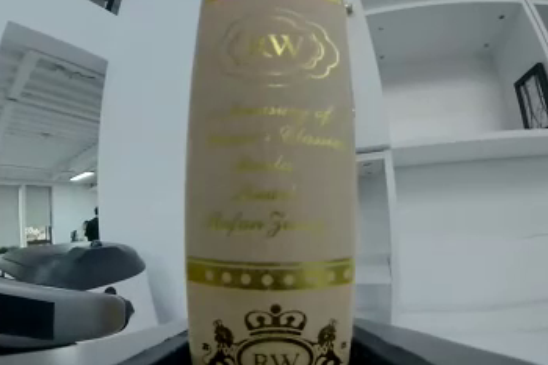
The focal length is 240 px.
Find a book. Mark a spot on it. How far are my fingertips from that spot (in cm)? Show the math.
Where the fingertips would meet: pixel (266, 313), depth ≈ 10.7 cm
Book: pixel (274, 166), depth ≈ 5.7 cm
Ahead = object depth - fingertip depth = 5.7 - 10.7 = -5.0 cm
Right of the fingertips ≈ 0.6 cm
Down from the fingertips ≈ -6.2 cm
Total distance = √(ahead² + right² + down²) = √((-5.0)² + 0.6² + (-6.2)²) = 8.0 cm
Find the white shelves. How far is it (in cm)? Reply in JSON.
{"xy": [490, 143], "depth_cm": 36.8}
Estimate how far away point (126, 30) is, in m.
1.33
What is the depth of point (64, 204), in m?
3.95
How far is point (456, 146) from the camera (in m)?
0.40
